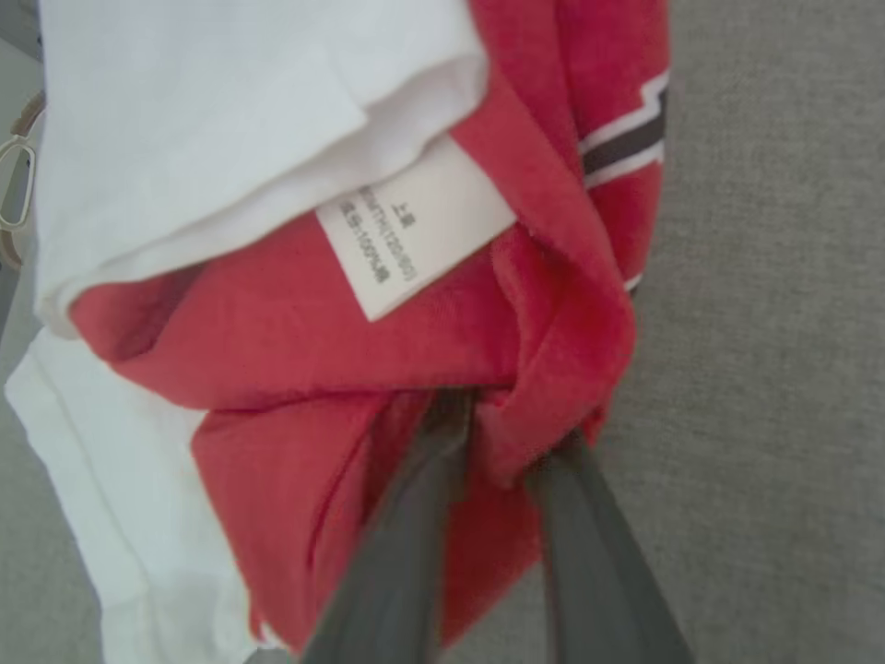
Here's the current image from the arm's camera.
Query: Give the rectangular white care label's coordinates in the camera frame, in cm, with axes x forward, y left, z up.
Result: (8.0, 1.5, 1.6)
